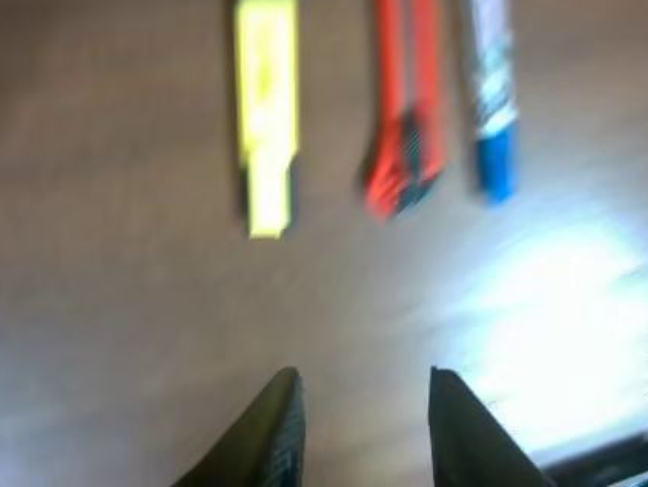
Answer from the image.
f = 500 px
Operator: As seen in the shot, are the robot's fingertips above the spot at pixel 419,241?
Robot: No.
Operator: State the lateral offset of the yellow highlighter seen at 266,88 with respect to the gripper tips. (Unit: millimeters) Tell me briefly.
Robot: Roughly 49 millimetres left.
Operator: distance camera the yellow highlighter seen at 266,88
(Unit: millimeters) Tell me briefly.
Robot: Roughly 234 millimetres.
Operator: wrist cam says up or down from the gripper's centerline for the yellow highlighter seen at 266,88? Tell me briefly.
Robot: The gripper should go up.
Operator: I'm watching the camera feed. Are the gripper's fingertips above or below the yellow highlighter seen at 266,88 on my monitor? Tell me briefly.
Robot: In the photo, the gripper's fingertips are below the yellow highlighter seen at 266,88.
